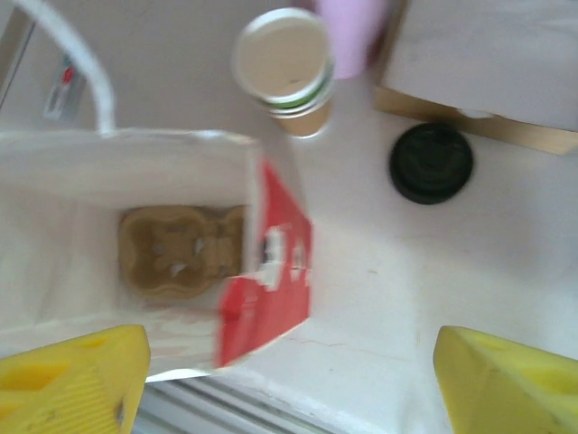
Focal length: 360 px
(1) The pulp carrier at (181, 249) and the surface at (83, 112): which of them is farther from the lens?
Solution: the surface at (83, 112)
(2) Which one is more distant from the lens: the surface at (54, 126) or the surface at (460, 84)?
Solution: the surface at (54, 126)
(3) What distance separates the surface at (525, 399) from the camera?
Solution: 6.0 cm
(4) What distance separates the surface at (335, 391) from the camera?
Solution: 38.4 cm
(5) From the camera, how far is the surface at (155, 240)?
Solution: 41.8 cm
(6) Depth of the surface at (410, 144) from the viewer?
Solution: 38.0 cm
